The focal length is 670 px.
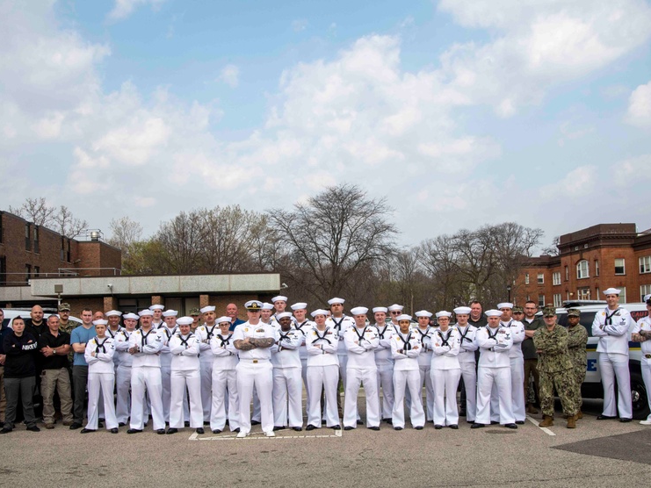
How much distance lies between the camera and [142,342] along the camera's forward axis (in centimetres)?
1012

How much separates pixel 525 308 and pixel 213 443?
18.5 feet

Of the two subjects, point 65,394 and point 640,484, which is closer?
point 640,484

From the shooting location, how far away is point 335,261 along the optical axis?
43.8 metres

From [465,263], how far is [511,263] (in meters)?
4.48

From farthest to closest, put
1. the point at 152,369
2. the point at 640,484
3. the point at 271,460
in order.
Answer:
the point at 152,369
the point at 271,460
the point at 640,484

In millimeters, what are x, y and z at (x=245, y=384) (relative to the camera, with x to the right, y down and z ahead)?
(-1175, 2069, 9847)

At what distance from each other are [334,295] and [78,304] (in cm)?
1875

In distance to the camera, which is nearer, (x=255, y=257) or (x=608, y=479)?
(x=608, y=479)

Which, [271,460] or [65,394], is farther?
[65,394]

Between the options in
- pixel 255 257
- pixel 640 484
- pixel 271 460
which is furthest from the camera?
pixel 255 257

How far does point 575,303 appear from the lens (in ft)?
40.3

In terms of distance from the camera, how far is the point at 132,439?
9.53m

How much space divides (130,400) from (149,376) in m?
0.98

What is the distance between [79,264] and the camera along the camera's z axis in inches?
1897

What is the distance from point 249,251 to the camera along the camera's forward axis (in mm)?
51641

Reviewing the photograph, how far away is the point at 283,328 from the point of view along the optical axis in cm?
1081

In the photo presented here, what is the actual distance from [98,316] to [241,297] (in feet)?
60.1

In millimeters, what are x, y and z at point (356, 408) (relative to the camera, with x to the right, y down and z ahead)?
(464, 2500, 10227)

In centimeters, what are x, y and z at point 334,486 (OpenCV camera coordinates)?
(9, 241, 669)

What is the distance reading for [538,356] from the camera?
10924 millimetres

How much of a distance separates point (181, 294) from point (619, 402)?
2117cm

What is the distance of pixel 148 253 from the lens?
55001mm
